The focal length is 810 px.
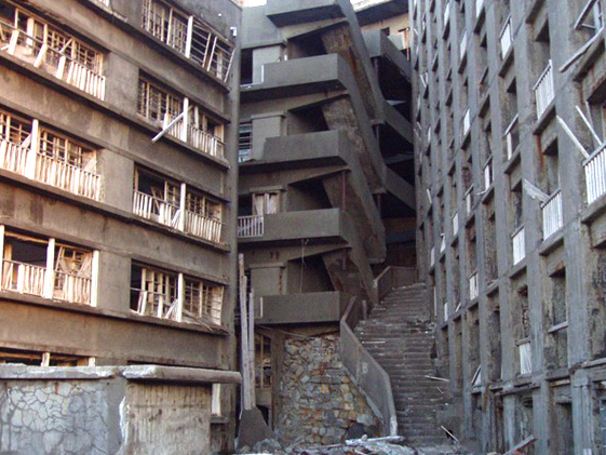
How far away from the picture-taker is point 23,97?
19.2m

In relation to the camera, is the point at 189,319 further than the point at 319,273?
No

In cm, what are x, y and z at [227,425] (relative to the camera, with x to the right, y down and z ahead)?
(-224, 586, 2382)

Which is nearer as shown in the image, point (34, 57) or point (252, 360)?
point (34, 57)

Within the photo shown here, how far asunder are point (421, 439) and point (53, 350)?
1117 cm

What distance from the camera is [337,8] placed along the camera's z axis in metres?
33.1

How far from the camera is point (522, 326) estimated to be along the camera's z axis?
63.6 ft

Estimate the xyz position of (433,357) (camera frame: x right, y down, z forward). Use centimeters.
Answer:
(473, 469, 2885)

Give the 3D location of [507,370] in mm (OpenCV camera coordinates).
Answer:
(5067, 3539, 19708)

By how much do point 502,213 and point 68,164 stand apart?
11.0 meters

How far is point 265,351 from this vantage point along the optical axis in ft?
96.8

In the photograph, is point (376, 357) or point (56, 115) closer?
point (56, 115)

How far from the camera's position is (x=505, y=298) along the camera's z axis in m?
20.2

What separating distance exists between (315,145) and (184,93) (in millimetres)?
6814

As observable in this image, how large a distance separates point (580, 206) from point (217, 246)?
13.5 meters

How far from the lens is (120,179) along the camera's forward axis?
71.6 feet

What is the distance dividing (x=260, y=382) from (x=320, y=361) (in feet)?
7.81

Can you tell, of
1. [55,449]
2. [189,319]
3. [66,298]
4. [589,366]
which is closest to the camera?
[55,449]

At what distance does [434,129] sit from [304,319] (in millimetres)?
10211

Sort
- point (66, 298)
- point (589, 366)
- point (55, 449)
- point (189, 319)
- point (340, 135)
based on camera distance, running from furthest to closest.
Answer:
1. point (340, 135)
2. point (189, 319)
3. point (66, 298)
4. point (589, 366)
5. point (55, 449)

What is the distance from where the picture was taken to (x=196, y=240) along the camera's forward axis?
80.3ft

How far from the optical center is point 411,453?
18.0 m

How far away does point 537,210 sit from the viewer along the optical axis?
57.5 feet
